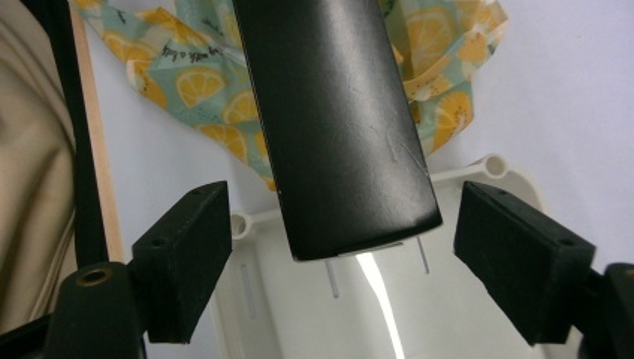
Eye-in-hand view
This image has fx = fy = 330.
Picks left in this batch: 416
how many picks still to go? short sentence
There are 416 picks left in this batch.

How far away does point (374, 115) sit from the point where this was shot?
around 9.6 centimetres

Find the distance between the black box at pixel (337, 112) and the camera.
around 9.6 centimetres

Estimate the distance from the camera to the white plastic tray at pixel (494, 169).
around 20.0 centimetres

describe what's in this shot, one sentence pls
A black box sits between two dark gripper fingers, above a white plastic tray and some lemon-print fabric on a white surface, with beige cloth at the left edge.

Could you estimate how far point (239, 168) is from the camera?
around 22.8 centimetres

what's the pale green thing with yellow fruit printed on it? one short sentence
It's a piece of lemon-print fabric, possibly a cloth bag.

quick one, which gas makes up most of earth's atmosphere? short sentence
Nitrogen makes up most of Earth's atmosphere.

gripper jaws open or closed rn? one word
Open

